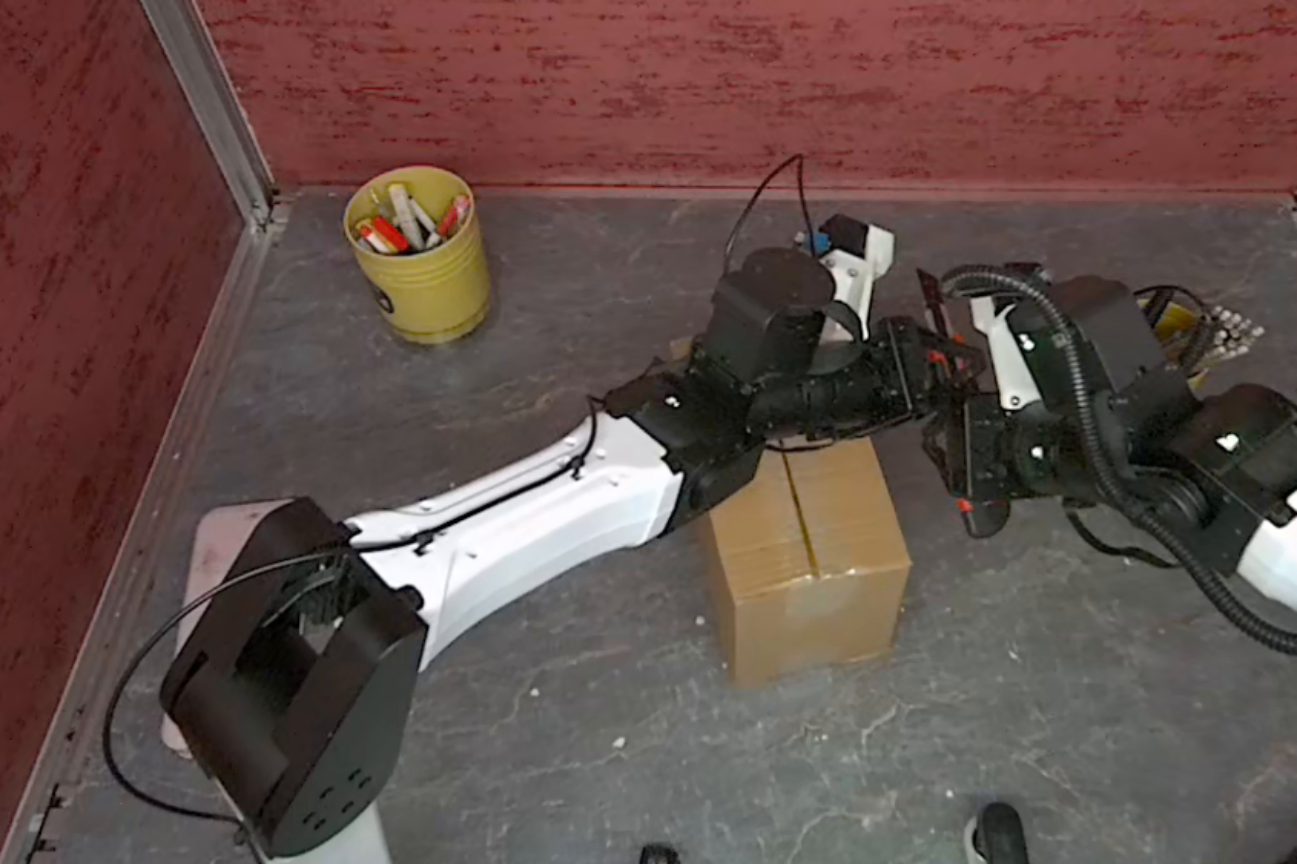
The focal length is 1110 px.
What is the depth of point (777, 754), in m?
0.86
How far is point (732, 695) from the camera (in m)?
0.89
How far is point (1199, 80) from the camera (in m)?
1.15
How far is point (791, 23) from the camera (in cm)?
108.6
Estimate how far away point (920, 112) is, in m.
1.17
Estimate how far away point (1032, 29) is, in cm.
109.0
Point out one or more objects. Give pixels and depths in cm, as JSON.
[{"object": "yellow-green pen holder cup", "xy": [433, 286], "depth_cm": 100.2}]
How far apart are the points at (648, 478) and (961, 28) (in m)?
0.66
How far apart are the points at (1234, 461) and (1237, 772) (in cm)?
46.5
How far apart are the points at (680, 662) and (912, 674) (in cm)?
18.8
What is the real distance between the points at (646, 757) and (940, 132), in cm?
69.3
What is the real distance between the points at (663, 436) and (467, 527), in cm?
14.0
